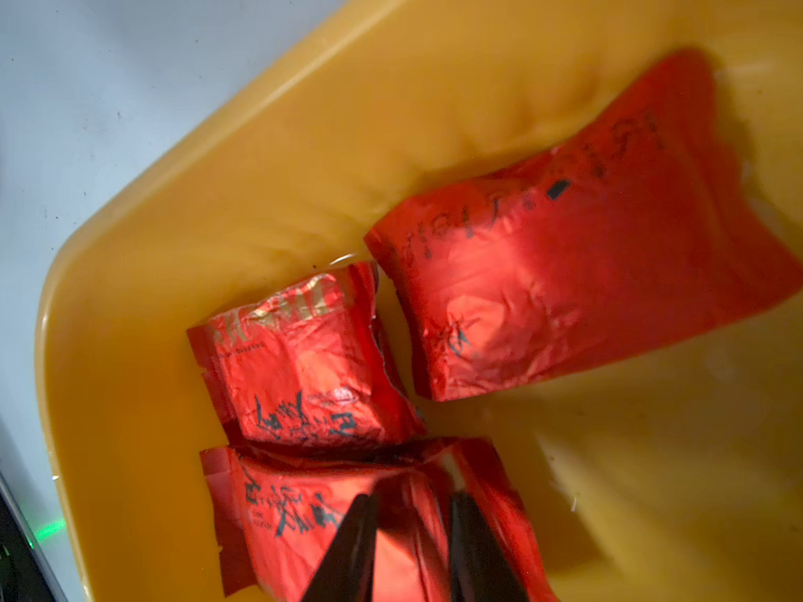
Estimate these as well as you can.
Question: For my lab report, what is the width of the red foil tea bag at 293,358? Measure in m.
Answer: That'd be about 0.047 meters.

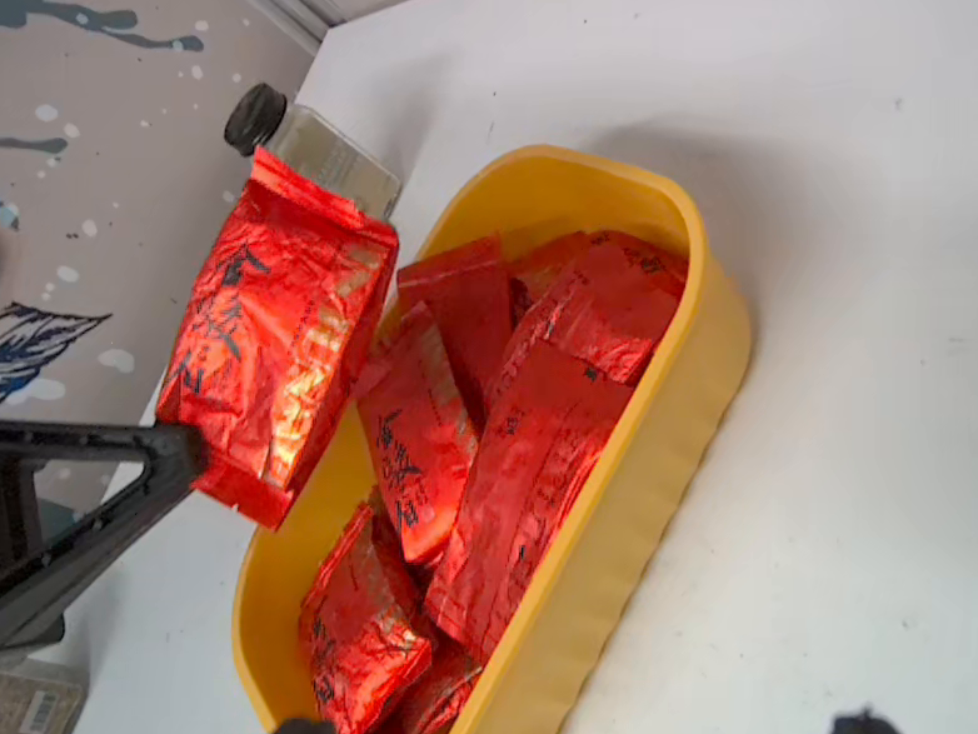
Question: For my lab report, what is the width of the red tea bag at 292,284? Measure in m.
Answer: That'd be about 0.058 meters.

